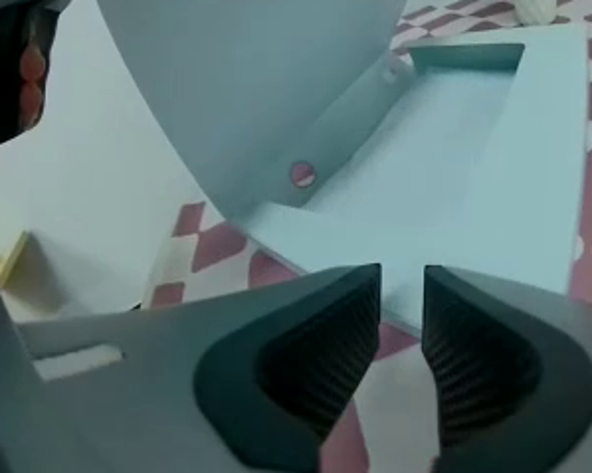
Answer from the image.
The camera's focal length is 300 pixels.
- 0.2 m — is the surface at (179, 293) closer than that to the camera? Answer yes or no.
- no
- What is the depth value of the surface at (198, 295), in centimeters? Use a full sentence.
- The surface at (198, 295) has a depth from the camera of 32.9 cm.
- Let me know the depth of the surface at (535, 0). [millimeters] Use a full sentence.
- In camera coordinates, the surface at (535, 0) has a depth of 225 mm.
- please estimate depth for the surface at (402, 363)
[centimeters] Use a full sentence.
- From the lens, the surface at (402, 363) is about 18.4 cm away.
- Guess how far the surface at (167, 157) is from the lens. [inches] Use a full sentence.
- The surface at (167, 157) sits 44.9 in from the camera.
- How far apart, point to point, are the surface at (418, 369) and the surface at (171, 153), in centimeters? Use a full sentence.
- The surface at (418, 369) and the surface at (171, 153) sit about 115.1 cm from each other.
